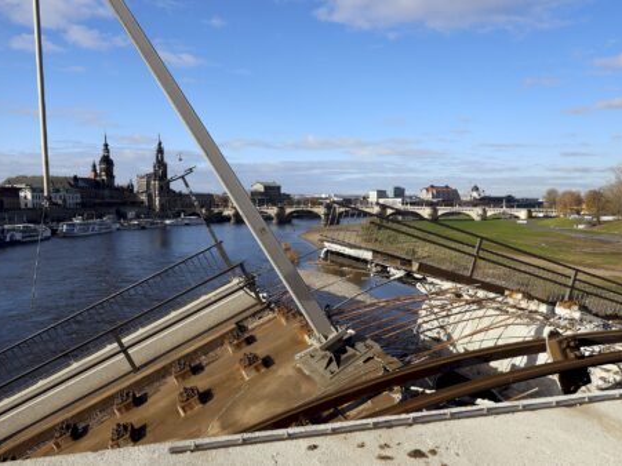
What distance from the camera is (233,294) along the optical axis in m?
12.7

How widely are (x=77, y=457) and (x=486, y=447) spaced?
10.9 ft

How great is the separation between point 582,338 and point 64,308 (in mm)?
41549

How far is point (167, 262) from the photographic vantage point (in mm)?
68529

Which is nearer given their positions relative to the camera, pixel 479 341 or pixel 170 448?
pixel 170 448

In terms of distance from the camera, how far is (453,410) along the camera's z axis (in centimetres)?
440

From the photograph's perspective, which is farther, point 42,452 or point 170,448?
point 42,452

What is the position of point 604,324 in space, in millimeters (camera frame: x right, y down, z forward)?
(7558, 2365, 12050)

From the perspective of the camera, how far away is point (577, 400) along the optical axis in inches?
188

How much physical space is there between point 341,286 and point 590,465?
44232 mm

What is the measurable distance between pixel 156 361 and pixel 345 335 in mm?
5571

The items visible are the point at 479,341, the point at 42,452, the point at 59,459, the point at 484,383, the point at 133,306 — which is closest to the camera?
the point at 59,459

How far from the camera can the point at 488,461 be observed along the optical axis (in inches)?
148

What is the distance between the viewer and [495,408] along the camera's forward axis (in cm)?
451

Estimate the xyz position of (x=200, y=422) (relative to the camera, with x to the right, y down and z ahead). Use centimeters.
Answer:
(-206, 355, 877)

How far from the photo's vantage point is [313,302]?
763 centimetres

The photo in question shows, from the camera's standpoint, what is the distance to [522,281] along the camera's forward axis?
34.9 meters

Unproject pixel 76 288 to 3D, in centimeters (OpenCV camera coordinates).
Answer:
(-2419, 578, 4841)

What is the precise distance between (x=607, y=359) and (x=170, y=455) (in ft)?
17.8

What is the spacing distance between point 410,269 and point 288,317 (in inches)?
140

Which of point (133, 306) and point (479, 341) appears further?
point (133, 306)

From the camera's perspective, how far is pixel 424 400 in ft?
16.5

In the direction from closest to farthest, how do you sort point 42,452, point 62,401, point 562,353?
point 562,353, point 42,452, point 62,401
